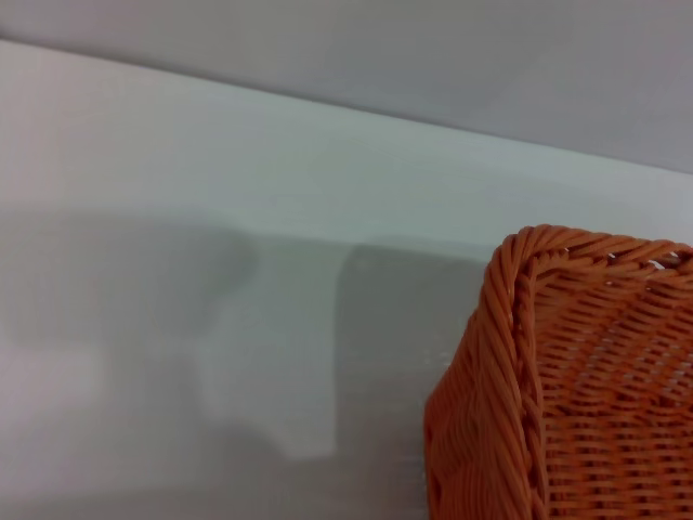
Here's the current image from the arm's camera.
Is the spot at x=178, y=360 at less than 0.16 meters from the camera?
Nope.
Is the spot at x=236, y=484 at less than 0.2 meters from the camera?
Nope.
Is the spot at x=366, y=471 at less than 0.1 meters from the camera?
Nope.
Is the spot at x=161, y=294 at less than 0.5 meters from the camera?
Yep.
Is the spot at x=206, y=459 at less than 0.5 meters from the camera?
Yep.
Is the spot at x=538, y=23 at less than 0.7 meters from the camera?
Yep.
